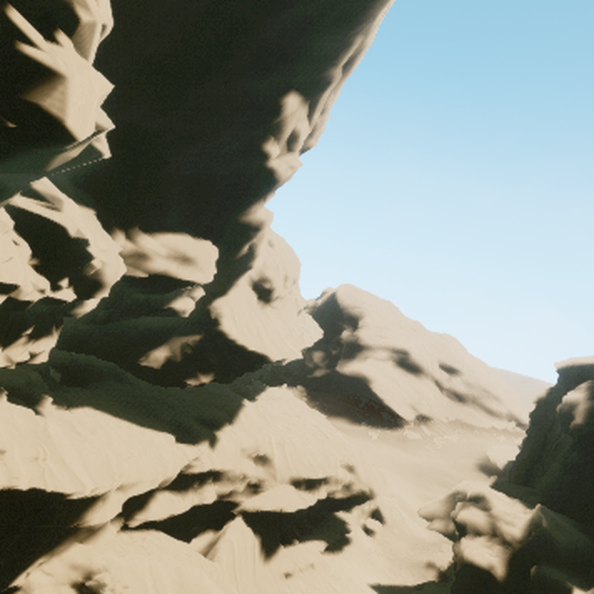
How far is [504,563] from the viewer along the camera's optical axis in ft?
94.6

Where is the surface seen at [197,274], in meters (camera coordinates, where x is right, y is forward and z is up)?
(-5.22, 28.34, 1.36)

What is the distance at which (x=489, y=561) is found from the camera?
95.1 feet

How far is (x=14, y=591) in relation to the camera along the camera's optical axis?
72.1 feet

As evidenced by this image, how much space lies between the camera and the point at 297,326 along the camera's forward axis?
42.8 meters

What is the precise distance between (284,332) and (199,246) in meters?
13.3

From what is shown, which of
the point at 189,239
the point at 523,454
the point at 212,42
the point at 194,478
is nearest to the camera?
the point at 212,42

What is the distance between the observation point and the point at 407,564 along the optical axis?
4532 centimetres

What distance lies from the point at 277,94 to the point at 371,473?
30.8 meters

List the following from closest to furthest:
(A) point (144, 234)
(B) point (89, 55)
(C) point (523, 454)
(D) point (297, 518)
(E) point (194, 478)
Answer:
(B) point (89, 55), (A) point (144, 234), (E) point (194, 478), (D) point (297, 518), (C) point (523, 454)

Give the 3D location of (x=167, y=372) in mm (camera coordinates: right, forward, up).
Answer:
(-8064, 34493, -4477)

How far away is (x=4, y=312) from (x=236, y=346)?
744 inches

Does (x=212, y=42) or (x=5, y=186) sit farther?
(x=212, y=42)

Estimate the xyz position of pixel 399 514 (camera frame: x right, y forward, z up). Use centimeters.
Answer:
(947, 5201, -1952)

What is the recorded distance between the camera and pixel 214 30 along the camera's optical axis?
23.9 meters

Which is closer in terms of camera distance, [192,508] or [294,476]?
[192,508]

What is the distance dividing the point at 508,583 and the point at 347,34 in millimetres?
30018

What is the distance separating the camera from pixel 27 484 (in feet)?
62.2

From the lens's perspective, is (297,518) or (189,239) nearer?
(189,239)

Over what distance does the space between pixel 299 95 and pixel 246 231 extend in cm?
914

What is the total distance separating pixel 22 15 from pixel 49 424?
17.8m

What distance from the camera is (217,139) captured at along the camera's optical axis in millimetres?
28637

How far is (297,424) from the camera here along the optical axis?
150 feet
